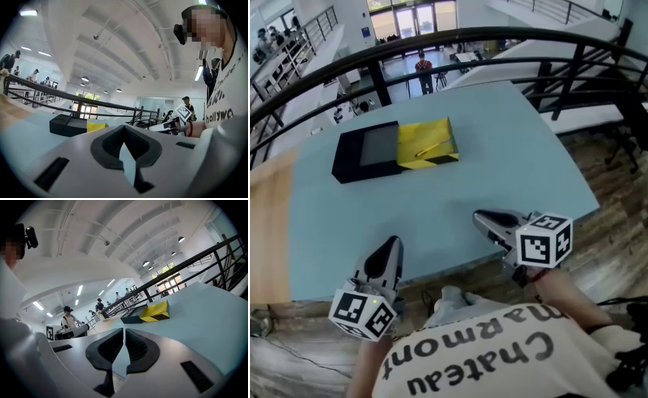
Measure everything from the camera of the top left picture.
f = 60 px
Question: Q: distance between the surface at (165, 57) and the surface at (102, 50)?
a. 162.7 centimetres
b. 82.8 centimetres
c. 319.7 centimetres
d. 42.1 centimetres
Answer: c

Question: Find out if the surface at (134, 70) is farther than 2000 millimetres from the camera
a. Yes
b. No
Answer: a

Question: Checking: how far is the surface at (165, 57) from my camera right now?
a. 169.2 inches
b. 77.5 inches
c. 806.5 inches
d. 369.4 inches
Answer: b

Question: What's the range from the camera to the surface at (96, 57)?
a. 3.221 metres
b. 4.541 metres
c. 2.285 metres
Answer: a

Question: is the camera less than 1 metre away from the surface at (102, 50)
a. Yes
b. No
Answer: b

